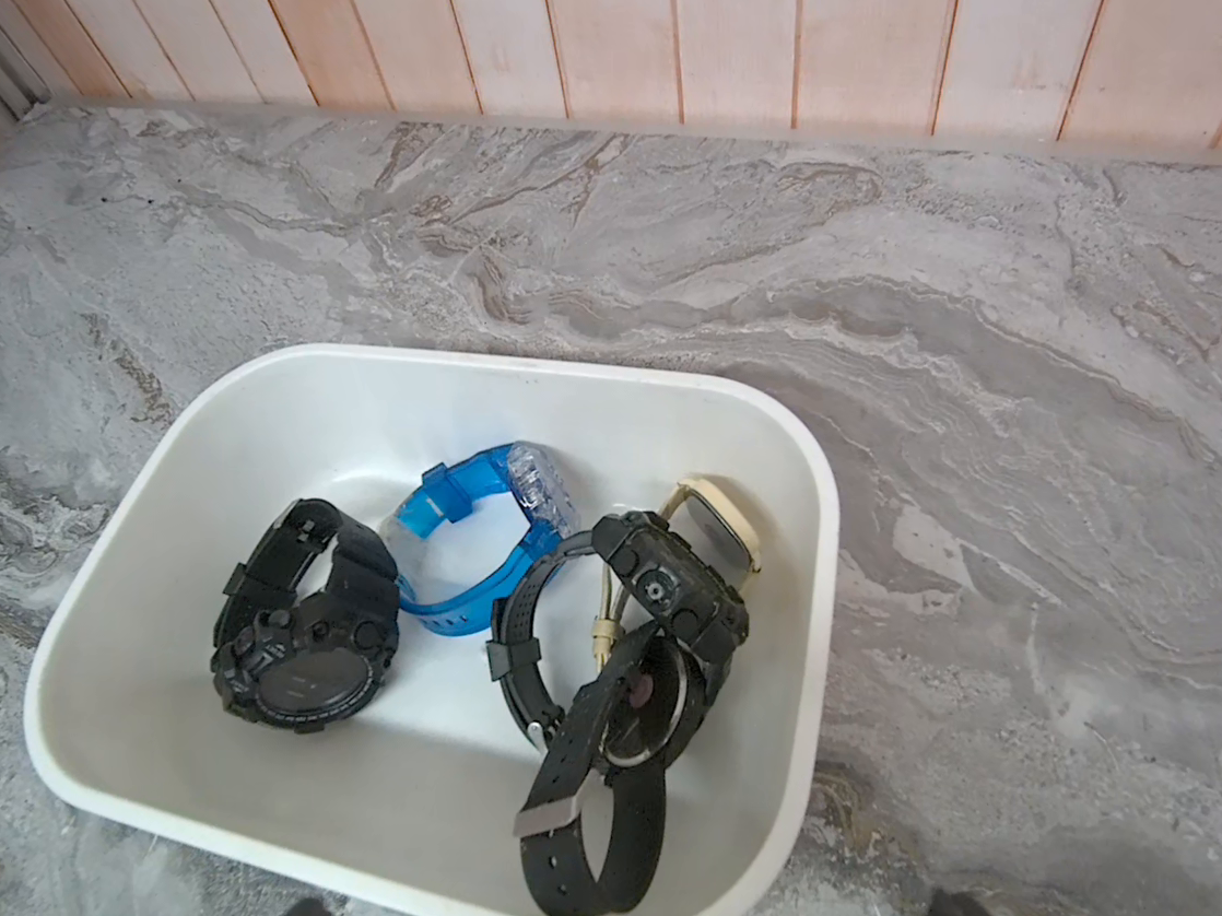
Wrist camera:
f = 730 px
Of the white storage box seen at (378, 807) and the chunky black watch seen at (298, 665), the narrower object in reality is the chunky black watch.
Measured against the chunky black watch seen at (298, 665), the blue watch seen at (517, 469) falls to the right in the image.
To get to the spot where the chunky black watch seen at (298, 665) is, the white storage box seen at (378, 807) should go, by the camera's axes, 1 inch left, 2 inches up and 1 inch back.
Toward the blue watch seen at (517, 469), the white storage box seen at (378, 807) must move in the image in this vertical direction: up.
